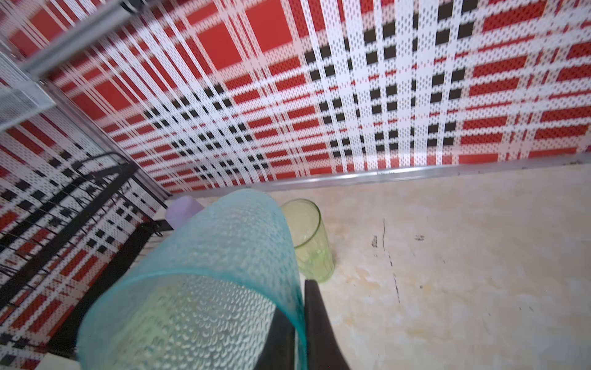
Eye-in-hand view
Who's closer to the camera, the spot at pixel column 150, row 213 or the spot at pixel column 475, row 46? The spot at pixel column 475, row 46.
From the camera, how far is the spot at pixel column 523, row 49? 12.8 inches.
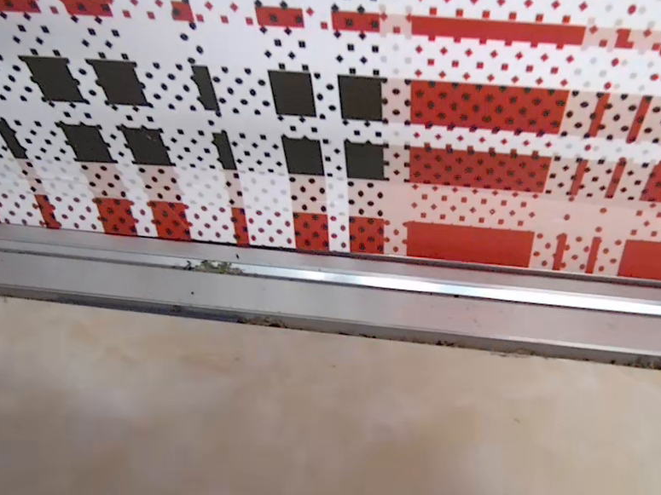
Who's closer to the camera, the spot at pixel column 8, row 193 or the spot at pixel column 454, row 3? The spot at pixel column 454, row 3.
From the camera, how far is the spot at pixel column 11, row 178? 13.5 inches.
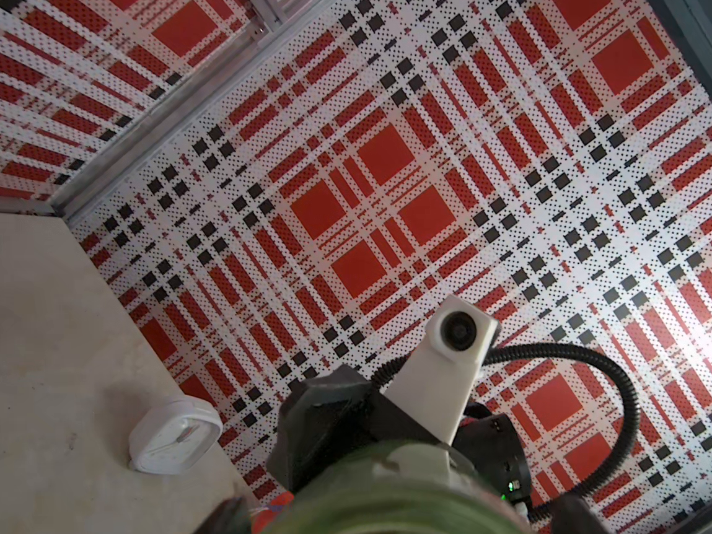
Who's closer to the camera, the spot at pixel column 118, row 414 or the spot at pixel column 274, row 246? The spot at pixel column 118, row 414.
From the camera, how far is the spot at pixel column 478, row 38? 25.9 inches.
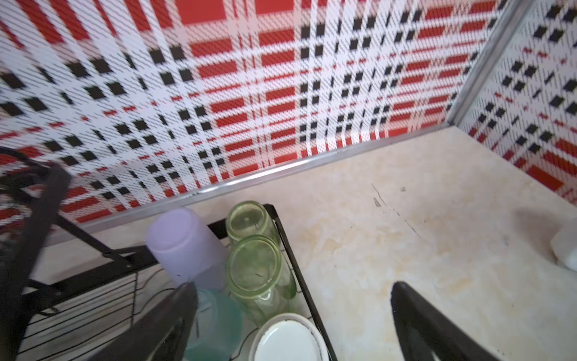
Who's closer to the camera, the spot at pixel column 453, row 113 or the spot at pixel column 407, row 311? The spot at pixel column 407, row 311.
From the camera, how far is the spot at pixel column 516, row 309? 12.4 inches.
